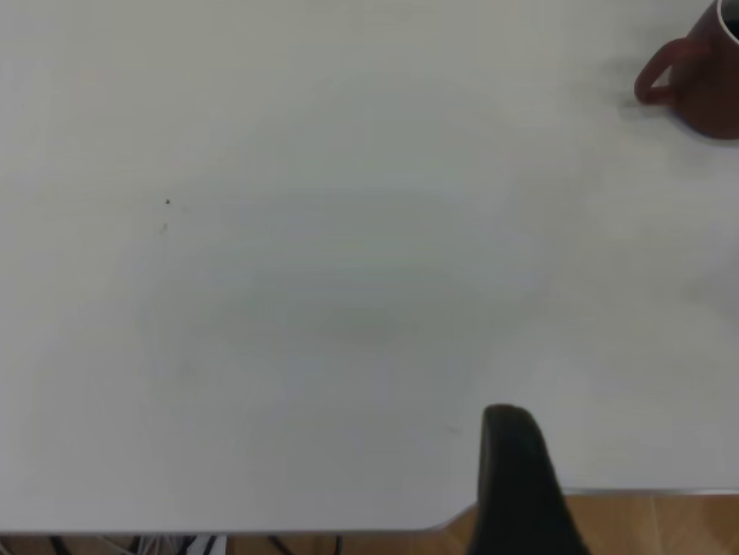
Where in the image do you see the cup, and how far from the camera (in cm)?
[707, 82], 53.0 cm

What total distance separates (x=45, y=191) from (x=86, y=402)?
0.559ft

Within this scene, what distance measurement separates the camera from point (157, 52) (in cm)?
61.2

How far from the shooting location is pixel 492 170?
0.56 m

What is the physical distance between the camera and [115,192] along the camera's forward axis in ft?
1.81

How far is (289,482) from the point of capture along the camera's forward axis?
0.46m

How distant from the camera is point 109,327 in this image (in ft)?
1.66

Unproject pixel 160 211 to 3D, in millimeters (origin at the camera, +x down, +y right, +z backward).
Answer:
(-48, -153, -546)

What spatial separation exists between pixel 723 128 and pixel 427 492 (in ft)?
1.14

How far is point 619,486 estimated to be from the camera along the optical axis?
459 millimetres

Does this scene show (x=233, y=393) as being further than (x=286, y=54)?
No

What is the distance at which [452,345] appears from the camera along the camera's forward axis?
1.639 feet

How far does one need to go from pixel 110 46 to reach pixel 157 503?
37.4 cm

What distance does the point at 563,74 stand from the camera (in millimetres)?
603

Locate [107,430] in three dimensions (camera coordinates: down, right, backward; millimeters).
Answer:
(98, -167, -475)

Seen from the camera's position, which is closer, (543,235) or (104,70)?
(543,235)

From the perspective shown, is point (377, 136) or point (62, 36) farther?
point (62, 36)
